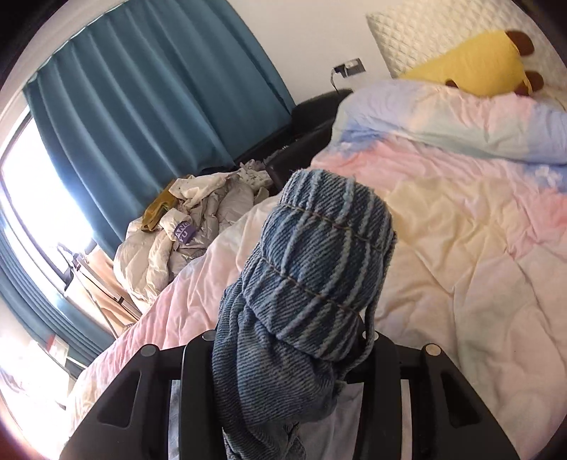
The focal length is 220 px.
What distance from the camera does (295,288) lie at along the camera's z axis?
0.207 ft

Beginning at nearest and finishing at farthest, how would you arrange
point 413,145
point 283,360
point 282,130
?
point 283,360, point 413,145, point 282,130

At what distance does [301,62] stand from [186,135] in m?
0.90

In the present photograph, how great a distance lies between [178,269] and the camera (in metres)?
0.86

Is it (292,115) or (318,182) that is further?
(292,115)

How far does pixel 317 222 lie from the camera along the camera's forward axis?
2.55 inches

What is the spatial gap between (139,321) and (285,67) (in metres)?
1.68

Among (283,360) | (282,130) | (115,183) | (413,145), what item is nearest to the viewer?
(283,360)

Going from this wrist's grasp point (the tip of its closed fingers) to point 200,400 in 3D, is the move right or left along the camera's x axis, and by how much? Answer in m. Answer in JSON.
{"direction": "left", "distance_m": 0.026}

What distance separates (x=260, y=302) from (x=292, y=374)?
0.084 ft

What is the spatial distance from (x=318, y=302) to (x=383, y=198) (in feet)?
1.09

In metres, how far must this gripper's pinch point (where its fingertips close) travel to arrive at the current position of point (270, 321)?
0.07

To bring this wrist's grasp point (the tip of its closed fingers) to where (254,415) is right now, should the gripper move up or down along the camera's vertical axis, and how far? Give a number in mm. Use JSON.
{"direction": "down", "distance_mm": 20}

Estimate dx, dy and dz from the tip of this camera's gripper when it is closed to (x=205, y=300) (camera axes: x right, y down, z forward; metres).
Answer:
(-0.161, 0.085, 0.254)

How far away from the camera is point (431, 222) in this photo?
267 millimetres

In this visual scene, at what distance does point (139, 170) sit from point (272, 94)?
107.8 cm

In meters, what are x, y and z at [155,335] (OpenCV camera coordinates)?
(-0.295, 0.218, 0.378)

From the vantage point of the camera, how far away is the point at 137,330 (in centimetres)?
40.6

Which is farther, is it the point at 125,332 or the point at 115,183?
the point at 115,183

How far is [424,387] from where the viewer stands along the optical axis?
0.161 feet

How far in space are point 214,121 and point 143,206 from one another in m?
0.71

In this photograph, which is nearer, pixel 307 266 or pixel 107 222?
pixel 307 266

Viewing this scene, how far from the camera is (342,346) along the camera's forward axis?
0.203ft

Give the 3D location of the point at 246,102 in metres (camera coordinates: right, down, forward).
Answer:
(-0.299, -0.953, 1.292)

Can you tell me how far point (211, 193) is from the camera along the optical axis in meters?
0.92

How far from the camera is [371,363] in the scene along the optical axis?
0.06 m

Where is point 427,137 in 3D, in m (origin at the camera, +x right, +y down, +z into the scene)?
(0.326, -0.235, 0.392)
